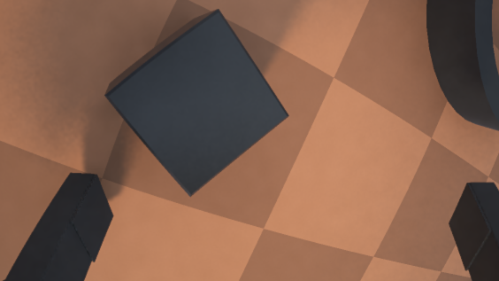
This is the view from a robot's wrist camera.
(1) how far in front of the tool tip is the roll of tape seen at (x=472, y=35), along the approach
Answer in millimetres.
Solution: 49 mm.
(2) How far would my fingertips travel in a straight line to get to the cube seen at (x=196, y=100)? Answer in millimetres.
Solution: 35 mm.
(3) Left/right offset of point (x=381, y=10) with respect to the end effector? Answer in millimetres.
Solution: Right: 34 mm.
